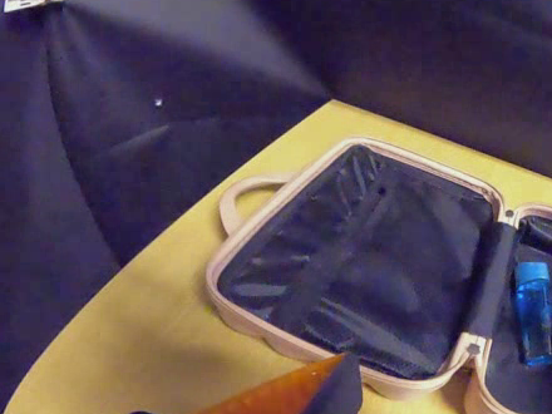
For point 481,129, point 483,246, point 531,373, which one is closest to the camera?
point 531,373

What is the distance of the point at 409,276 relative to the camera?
38.5cm

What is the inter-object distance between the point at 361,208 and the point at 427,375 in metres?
0.226

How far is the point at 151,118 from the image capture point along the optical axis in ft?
2.188

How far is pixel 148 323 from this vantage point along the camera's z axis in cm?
40.1

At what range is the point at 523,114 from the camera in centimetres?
46.7

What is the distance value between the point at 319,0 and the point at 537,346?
57.1cm

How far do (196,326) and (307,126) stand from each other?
421 mm

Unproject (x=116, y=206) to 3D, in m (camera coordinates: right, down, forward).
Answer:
(-0.282, 0.004, 0.654)

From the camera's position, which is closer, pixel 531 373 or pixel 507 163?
pixel 531 373

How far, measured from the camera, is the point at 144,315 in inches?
16.04

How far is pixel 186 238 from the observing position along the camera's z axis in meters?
0.487

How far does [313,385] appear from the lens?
128mm

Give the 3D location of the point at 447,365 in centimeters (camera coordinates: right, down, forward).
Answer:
(13.2, 15.9, 30.0)

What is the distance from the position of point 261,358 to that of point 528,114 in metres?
0.492

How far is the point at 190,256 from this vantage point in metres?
0.466

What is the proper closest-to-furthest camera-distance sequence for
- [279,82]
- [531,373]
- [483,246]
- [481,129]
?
[531,373]
[483,246]
[481,129]
[279,82]

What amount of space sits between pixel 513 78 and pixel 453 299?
1.110 feet

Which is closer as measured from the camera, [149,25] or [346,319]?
[346,319]

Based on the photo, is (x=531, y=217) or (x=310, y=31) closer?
(x=531, y=217)

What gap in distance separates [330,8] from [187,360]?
1.697ft

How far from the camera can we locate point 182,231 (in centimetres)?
49.5

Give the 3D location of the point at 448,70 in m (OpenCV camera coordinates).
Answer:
(0.225, -0.215, 0.484)
